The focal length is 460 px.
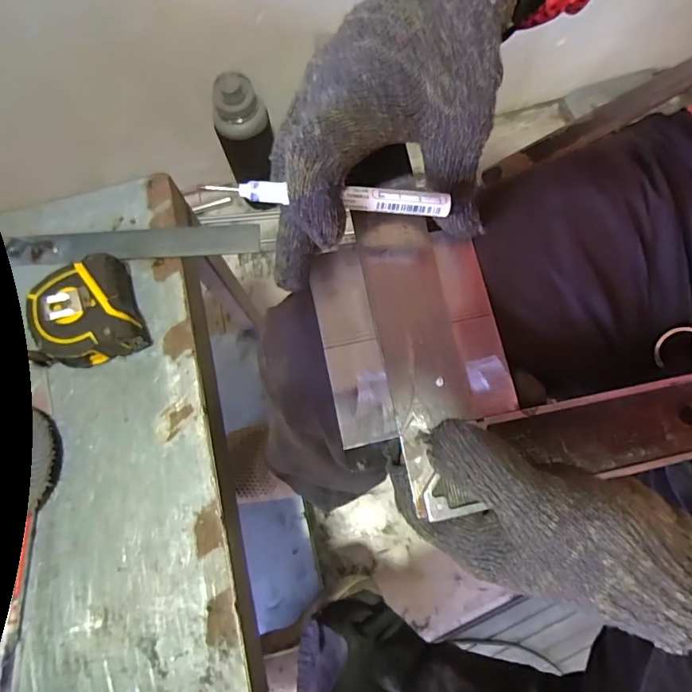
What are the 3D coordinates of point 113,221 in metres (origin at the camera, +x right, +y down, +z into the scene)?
(-0.190, -0.102, 0.374)

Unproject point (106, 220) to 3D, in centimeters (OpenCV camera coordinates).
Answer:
(-19.6, -10.2, 37.4)

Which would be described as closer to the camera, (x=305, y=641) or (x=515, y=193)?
(x=515, y=193)

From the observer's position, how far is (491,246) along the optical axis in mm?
276

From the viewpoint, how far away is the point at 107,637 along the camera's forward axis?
29.4 centimetres

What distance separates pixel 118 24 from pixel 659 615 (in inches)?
34.25

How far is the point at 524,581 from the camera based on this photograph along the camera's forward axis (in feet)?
0.70

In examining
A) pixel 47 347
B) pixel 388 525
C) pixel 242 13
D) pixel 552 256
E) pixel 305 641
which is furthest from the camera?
pixel 388 525

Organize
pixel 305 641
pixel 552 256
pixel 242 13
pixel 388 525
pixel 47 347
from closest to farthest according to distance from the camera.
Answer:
pixel 552 256 → pixel 47 347 → pixel 305 641 → pixel 242 13 → pixel 388 525

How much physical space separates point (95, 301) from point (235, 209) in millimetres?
723

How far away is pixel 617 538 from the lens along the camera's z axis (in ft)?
0.64

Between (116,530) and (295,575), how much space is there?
419 millimetres

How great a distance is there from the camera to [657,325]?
11.87 inches

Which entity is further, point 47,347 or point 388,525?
point 388,525

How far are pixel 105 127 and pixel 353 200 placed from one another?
776mm

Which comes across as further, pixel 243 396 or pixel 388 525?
pixel 388 525

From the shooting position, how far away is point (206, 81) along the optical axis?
0.78m

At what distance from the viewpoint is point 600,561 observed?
196mm

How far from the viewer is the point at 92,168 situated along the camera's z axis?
0.85 meters

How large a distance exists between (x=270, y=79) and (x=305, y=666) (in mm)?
875

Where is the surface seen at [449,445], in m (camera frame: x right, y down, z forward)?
(0.051, 0.050, 0.228)

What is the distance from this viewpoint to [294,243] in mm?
244

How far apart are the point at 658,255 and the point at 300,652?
0.56 m
